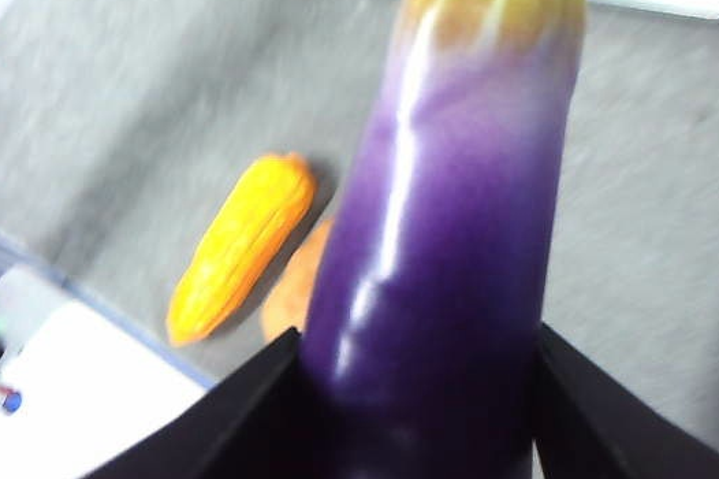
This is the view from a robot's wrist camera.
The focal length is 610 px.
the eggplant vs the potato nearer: eggplant
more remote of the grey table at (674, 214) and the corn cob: corn cob
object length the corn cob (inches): 6
